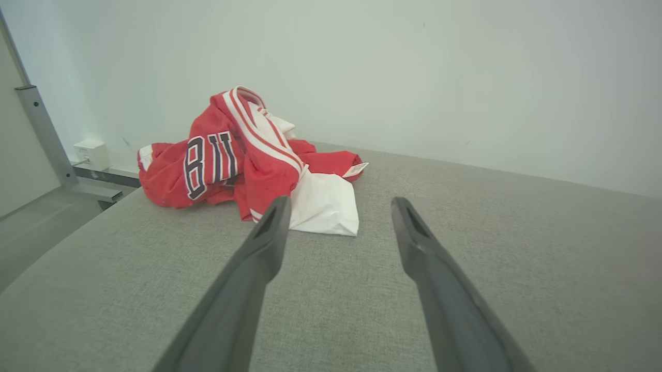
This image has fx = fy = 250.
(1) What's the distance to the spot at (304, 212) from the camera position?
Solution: The spot at (304, 212) sits 27.3cm from the camera.
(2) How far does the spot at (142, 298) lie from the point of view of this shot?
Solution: In this image, the depth of the spot at (142, 298) is roughly 20.1cm.
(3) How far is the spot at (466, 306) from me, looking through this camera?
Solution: The camera is separated from the spot at (466, 306) by 6.4cm.
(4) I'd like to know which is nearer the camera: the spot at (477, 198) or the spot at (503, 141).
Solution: Between the spot at (477, 198) and the spot at (503, 141), the one closer to the camera is the spot at (477, 198).
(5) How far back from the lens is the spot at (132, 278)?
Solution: The distance between the lens and the spot at (132, 278) is 21.5cm.
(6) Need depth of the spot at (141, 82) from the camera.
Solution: Along the camera's viewing axis, the spot at (141, 82) is 70.5cm out.
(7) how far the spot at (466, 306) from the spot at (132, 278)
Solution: A straight line from the spot at (466, 306) to the spot at (132, 278) would be 26.5cm long.
